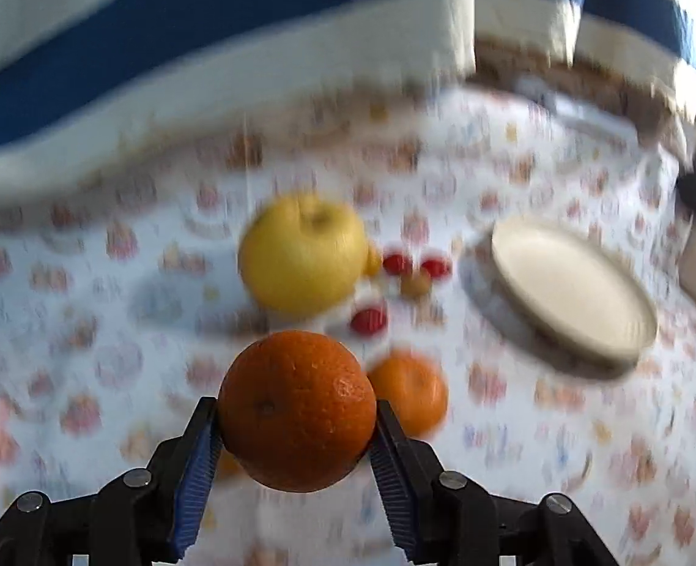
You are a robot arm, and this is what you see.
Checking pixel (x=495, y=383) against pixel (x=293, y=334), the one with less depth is pixel (x=293, y=334).
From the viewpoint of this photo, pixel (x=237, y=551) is 139 mm away.
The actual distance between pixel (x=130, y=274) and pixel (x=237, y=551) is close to 241 mm.
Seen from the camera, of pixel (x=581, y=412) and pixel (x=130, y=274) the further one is pixel (x=130, y=274).
